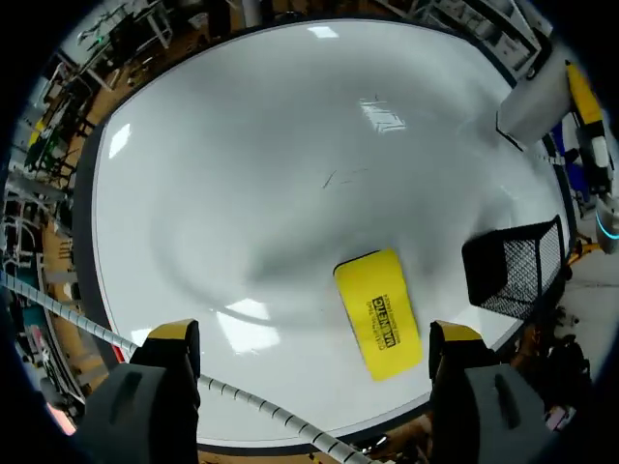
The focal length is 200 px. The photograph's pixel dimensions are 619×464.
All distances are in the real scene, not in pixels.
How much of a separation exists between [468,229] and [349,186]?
0.138m

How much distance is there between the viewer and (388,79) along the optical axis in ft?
0.615

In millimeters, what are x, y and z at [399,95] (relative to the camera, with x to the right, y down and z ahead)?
(102, -169, 185)

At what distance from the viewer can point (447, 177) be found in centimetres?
17.6

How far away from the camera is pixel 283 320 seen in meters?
0.165

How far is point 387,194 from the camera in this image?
17.4 cm

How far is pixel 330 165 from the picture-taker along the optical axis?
17.6 cm

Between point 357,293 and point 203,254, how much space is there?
13.9 cm

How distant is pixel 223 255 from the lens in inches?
6.66

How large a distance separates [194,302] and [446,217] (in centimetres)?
26.0

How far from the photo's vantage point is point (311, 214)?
0.172m

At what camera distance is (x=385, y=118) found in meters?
0.181

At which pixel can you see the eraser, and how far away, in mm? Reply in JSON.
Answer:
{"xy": [379, 311], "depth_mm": 142}

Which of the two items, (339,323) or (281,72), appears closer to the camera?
(339,323)

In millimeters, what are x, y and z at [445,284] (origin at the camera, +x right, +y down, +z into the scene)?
(129, 47, 167)

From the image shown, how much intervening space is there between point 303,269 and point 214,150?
0.489 ft

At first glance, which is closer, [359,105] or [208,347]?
[208,347]
